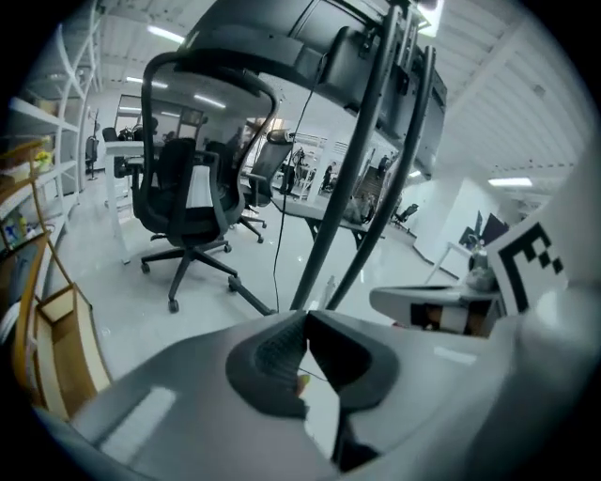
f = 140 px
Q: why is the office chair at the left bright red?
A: it isn't red, it's black.
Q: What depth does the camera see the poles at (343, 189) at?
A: 0.33 m.
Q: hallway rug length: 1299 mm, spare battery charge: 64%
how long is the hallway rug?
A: the hallway rug is 1299 mm long.
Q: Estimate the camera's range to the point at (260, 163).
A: 1.24 m.
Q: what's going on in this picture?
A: it's a fisheye view from above a gripper, looking out over a bright room with black office chairs, desks, shelves and dark poles.
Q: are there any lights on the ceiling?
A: yes, several.
